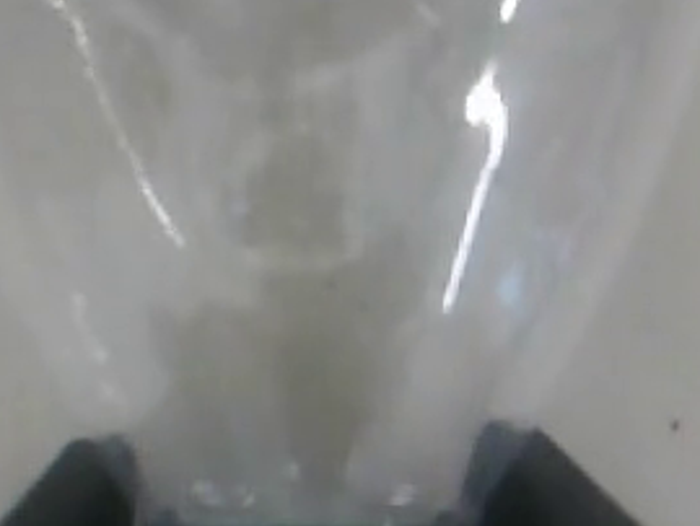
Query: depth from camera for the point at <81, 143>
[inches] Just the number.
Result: 5.7
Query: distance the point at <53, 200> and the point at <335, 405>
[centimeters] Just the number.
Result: 4.1
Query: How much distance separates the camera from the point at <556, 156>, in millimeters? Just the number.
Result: 147
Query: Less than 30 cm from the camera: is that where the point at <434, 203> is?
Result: Yes.
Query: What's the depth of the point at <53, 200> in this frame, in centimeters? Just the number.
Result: 14.6
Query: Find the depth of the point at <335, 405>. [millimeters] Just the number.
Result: 138
